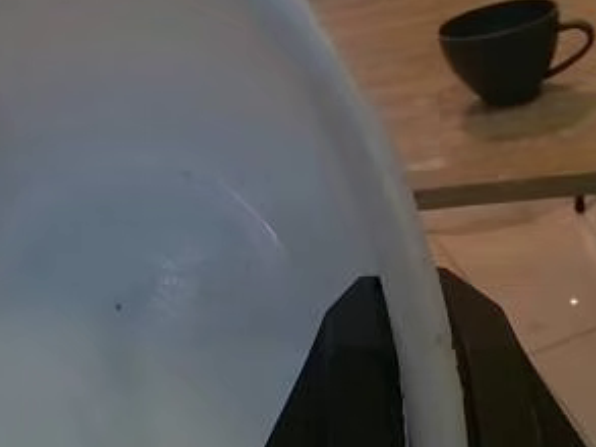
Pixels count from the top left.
1. depth of the bowl at pixel <23, 326>
144 millimetres
2. What's the distance to the point at <147, 360> from the camera position?
135 millimetres
3. Find the distance between the point at <391, 403> and the camera.
74 millimetres
4. Find the depth of the point at <165, 173>.
131 millimetres
5. For this photo, is the point at <112, 110> or the point at <503, 352> closer to the camera?
the point at <503, 352>
